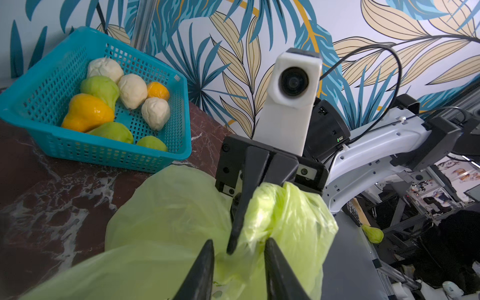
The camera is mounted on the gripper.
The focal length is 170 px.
Operator: How far is the teal basket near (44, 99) from the end of the gripper fingers?
Robot: 16.1 in
Operator: How much does the wrist need to advance for the fingertips to be even with the green pear near (149, 142)?
Robot: 10.5 in
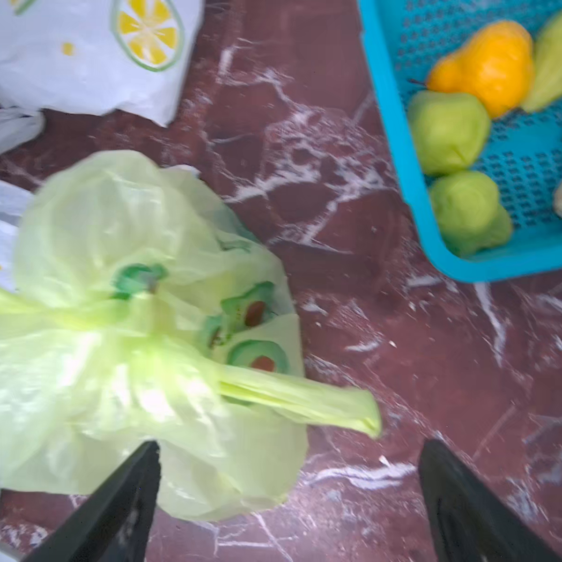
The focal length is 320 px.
Operator: How far is the teal basket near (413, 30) from the end of the gripper fingers?
Robot: 14.7 in
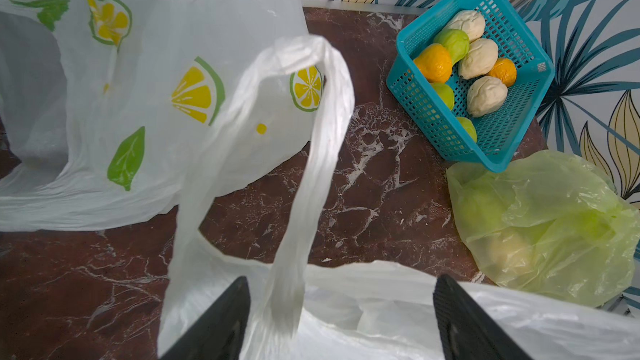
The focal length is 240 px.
Operator: How far is the green bag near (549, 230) from the end of the gripper fingers?
Robot: 17.1 in
